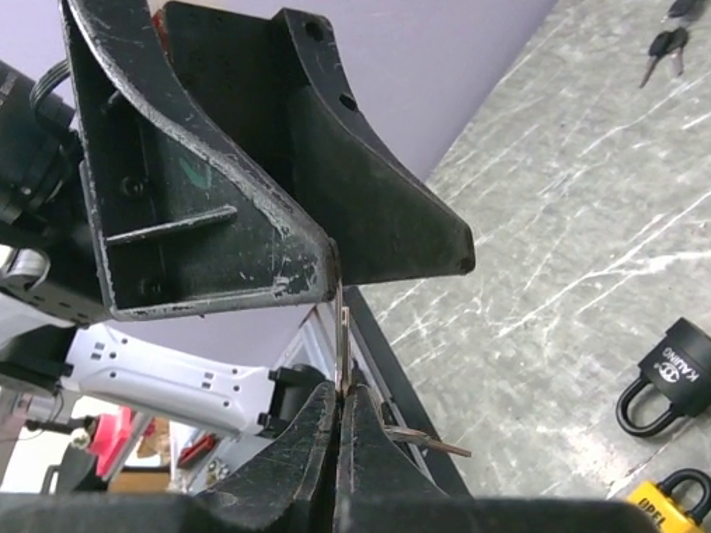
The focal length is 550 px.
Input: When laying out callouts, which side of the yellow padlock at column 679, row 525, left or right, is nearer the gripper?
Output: left
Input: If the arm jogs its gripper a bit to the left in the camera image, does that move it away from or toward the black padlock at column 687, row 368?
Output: away from
